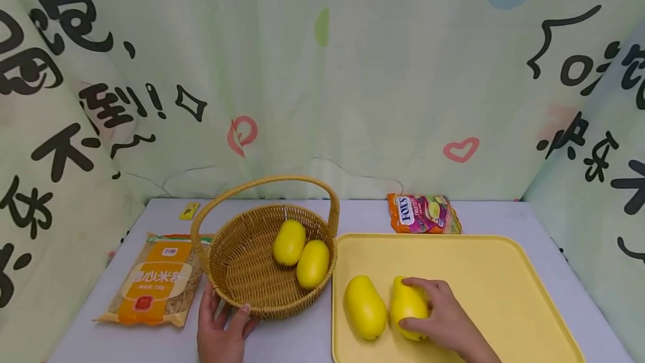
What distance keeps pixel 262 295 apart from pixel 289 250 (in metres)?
0.104

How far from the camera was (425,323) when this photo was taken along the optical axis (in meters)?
0.491

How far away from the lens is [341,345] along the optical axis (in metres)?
0.550

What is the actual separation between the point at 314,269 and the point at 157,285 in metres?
0.299

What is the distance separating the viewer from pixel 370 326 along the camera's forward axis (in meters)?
0.545

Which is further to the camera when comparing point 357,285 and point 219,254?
point 219,254

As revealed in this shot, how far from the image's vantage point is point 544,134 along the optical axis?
0.652m

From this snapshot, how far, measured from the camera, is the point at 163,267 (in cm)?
63.4

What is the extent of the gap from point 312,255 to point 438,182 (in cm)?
38.6

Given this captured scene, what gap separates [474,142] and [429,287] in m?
0.371

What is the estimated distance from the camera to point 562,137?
67.2cm

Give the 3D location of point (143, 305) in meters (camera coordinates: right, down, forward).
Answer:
(-0.322, 0.247, 0.578)

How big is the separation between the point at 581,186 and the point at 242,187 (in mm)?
700

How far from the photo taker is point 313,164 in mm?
743

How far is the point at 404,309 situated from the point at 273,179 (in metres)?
0.347

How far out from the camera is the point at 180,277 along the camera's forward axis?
62.2 centimetres

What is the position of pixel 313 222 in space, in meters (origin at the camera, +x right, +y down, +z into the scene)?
(-0.019, 0.102, 0.688)

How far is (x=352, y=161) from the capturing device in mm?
737

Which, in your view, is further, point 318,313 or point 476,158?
point 476,158

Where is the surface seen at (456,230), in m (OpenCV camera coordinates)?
(0.319, 0.129, 0.724)
